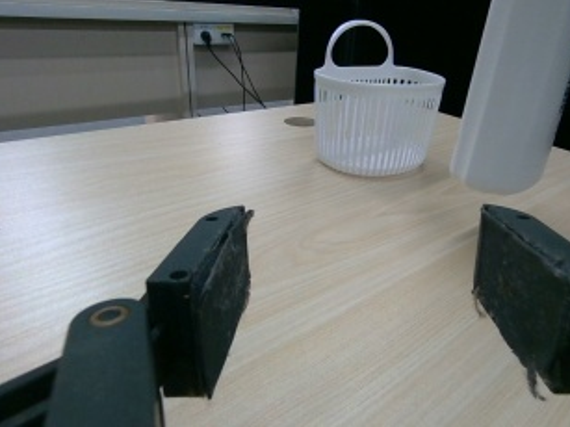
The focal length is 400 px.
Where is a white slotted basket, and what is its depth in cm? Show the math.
Location: (377, 121)
Edge pixels: (314, 86), (435, 116)
Apparent size = √((435 - 314)² + (116 - 86)²) = 125 px
True size ≈ 12.2 cm
Depth = focal length × true size / apparent size = 400 × 12.2 / 125 = 39.0 cm
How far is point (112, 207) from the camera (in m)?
0.31
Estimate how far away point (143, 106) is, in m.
1.44
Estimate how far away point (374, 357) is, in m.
0.20
